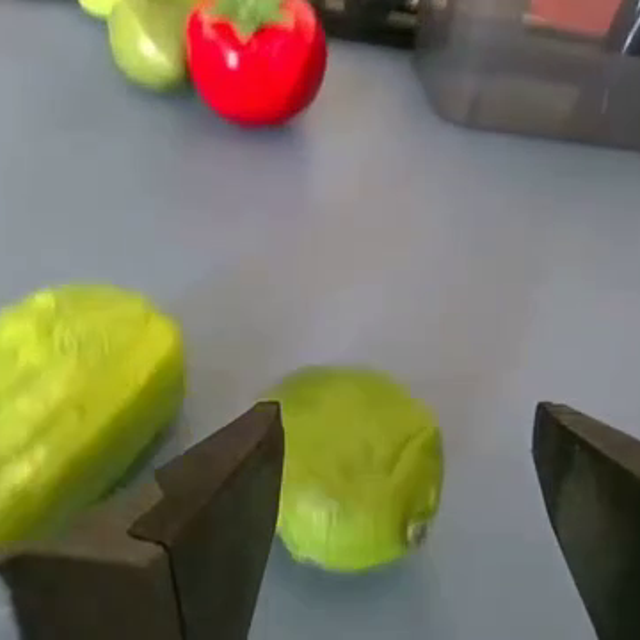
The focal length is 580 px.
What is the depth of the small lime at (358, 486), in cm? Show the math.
Real size ≈ 4.8 cm
Edge pixels: (348, 367), (366, 569)
Size in pixels = sqrt((366 - 348)^2 + (569 - 367)^2) = 203 px
Depth = focal length * real size / size in pixels = 580 * 4.8 / 203 = 13.7 cm
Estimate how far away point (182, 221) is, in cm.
23.7
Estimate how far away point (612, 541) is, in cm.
7.9
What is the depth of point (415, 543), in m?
0.127
